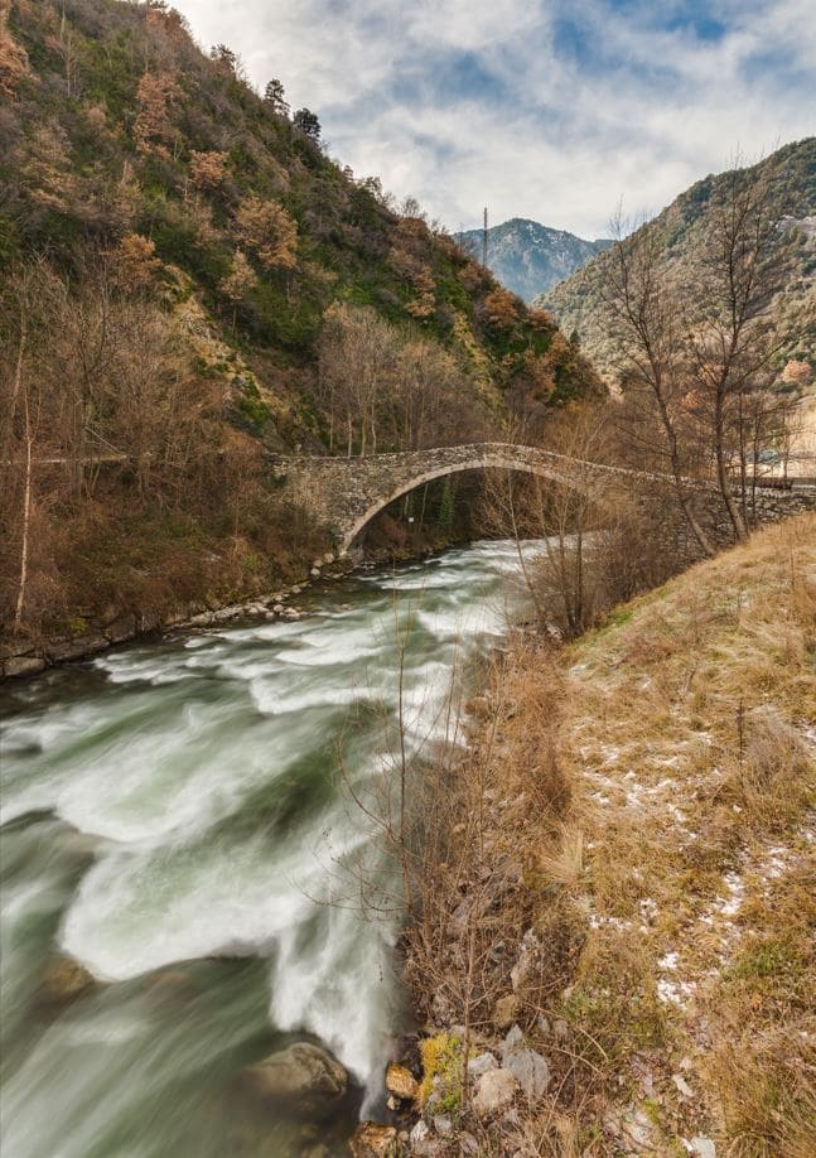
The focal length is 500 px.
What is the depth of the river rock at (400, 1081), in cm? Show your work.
Edges: (402, 1064), (402, 1099)
True span: about 24.9 cm
Apparent span = 1099 - 1064 = 35 px
Distance = focal length * true span / apparent span = 500 * 24.9 / 35 = 355.7 cm
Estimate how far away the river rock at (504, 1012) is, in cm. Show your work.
Edges: (511, 993), (501, 1030)
True span: about 26.5 cm
Apparent span = sqrt((511 - 501)^2 + (1030 - 993)^2) = 38 px
Distance = focal length * true span / apparent span = 500 * 26.5 / 38 = 348.7 cm
